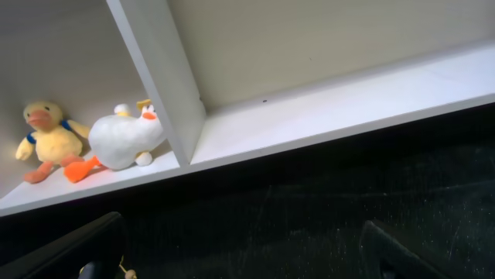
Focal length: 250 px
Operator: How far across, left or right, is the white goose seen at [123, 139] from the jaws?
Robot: 16.5 cm left
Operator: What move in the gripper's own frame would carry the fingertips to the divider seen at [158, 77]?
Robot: 10.6 cm left; 0.0 cm up; 21.8 cm forward
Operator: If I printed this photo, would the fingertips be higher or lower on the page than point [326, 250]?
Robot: Higher
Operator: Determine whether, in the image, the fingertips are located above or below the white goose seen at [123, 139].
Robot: Below
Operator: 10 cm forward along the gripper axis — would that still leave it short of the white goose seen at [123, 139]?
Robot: Yes
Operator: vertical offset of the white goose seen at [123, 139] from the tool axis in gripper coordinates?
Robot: 8.0 cm down
